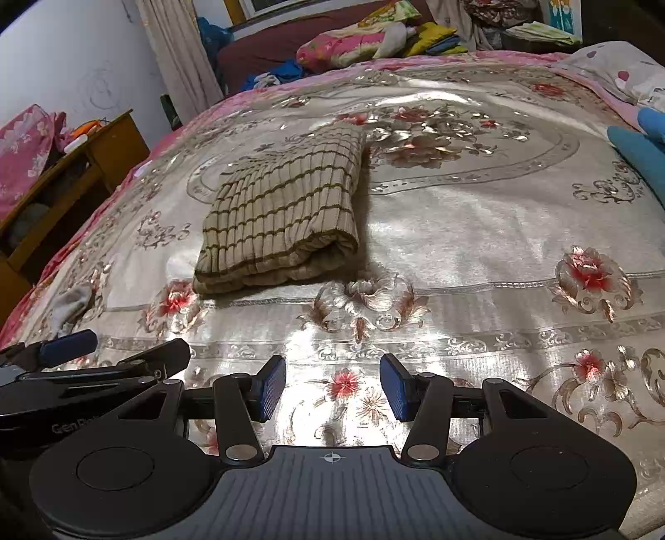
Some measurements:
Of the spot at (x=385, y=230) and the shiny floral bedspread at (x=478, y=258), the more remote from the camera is the spot at (x=385, y=230).
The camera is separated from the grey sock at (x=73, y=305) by 36.5 centimeters.
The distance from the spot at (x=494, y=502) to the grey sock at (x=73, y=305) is 55.0 centimeters.
